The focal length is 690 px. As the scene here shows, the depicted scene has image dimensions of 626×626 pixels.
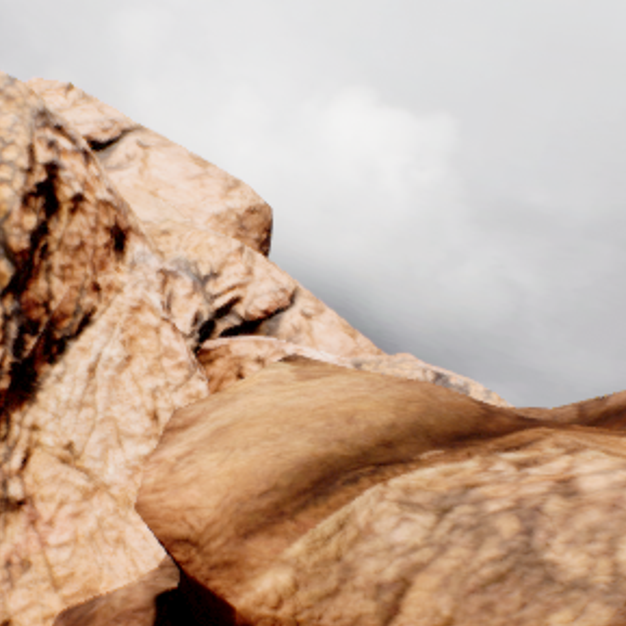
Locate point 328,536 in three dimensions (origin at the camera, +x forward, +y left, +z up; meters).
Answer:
(3.84, -0.08, -1.29)

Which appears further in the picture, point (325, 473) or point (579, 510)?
point (325, 473)

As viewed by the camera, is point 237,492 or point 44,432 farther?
point 44,432

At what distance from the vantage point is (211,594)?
3.79m

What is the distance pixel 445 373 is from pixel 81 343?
21494mm

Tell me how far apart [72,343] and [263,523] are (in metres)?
26.9

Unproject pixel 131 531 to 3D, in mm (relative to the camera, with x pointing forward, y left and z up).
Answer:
(27921, 7705, -9310)

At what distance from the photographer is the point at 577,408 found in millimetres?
8085

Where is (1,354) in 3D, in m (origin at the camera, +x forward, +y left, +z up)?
(24.93, 11.56, -1.63)

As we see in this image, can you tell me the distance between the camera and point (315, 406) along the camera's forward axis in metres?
5.46

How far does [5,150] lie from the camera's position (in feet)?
85.9

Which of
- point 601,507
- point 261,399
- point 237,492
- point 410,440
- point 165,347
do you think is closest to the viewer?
point 601,507

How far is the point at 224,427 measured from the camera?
16.7 feet

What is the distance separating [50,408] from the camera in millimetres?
27239

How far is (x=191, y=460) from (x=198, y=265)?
113ft

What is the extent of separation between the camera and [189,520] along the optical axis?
408 centimetres

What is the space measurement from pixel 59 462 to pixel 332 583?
2587cm

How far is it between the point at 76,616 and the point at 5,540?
18661mm

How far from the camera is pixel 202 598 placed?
3895mm

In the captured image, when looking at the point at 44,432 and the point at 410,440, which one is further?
the point at 44,432

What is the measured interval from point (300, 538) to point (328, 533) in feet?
0.54

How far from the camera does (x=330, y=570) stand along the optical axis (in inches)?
146

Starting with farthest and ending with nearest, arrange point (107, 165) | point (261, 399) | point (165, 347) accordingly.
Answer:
point (107, 165), point (165, 347), point (261, 399)
